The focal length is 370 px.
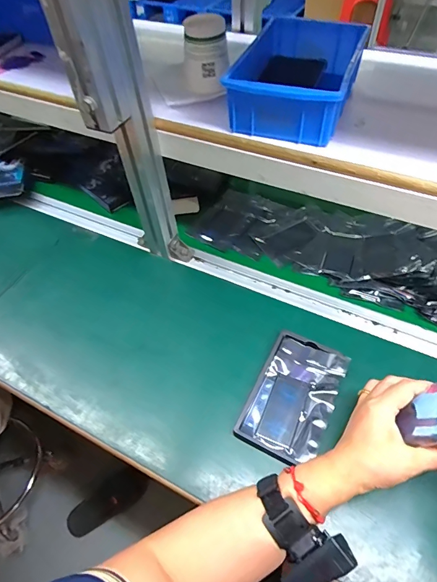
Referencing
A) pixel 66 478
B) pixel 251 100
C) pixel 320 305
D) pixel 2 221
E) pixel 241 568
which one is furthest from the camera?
pixel 66 478

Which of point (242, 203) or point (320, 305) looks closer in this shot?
point (320, 305)

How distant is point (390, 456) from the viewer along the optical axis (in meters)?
0.344

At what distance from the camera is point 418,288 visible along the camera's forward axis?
0.546 metres

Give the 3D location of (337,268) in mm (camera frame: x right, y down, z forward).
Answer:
(192, -36, 598)

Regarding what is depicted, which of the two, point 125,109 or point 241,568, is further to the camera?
point 125,109

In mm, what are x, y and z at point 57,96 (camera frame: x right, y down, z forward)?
(-323, -388, 743)

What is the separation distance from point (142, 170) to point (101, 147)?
11.56 inches

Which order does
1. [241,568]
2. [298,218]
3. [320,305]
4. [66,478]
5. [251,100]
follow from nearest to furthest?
[241,568]
[251,100]
[320,305]
[298,218]
[66,478]

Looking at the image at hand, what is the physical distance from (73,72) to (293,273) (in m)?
0.405

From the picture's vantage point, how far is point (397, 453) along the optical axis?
34.2 cm

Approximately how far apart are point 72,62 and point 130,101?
0.075 metres

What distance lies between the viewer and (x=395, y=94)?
1.656 feet

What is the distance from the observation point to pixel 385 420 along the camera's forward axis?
1.175ft

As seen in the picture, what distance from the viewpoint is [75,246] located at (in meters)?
0.669

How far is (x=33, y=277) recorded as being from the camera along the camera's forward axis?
622 millimetres

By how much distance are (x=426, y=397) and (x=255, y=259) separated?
344mm

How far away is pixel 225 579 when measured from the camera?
34.8 centimetres

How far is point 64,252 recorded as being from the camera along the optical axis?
25.98 inches

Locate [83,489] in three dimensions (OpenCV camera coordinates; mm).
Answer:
(-452, 663, 1236)

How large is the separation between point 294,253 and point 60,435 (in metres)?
1.036

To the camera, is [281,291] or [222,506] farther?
[281,291]

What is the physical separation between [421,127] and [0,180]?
755 mm
